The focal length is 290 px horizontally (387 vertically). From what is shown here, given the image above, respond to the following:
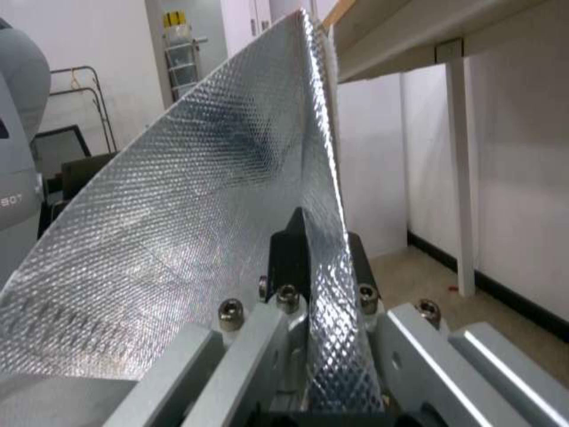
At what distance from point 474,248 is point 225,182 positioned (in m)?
1.235

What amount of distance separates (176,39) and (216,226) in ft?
13.415

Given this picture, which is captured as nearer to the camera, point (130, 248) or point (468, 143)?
point (130, 248)

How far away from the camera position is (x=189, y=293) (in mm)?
172

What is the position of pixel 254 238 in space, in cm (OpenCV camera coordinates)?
(-2.0, 1.1, 17.8)

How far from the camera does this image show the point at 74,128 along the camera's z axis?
6.848ft

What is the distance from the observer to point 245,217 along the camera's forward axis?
177mm

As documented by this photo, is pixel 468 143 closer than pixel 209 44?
Yes

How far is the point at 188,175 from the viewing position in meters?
0.160

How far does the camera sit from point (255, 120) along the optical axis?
6.25 inches

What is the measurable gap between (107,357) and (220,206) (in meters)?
0.084

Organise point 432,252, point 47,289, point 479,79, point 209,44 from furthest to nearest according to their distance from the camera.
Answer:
point 209,44 → point 432,252 → point 479,79 → point 47,289

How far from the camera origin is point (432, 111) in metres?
1.233

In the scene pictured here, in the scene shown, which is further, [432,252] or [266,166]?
[432,252]

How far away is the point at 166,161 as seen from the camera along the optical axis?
154 millimetres

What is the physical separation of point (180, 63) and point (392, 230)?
3323 millimetres

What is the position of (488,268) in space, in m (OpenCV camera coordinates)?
(0.757, 0.150, 1.073)

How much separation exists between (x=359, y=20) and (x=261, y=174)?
37.0cm

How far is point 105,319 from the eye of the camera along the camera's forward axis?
15.5 cm

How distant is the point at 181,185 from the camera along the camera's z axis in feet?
0.526

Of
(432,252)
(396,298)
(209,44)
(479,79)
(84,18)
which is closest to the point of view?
(479,79)

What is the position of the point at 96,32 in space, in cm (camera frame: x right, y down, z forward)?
(-185.8, -134.6, 277.7)

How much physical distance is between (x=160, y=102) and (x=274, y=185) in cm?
325.2
